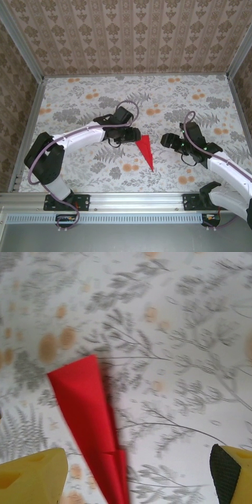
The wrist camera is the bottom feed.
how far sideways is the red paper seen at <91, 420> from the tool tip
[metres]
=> Around 0.048 metres to the left.
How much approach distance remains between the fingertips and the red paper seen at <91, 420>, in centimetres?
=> It's 10.5 centimetres.
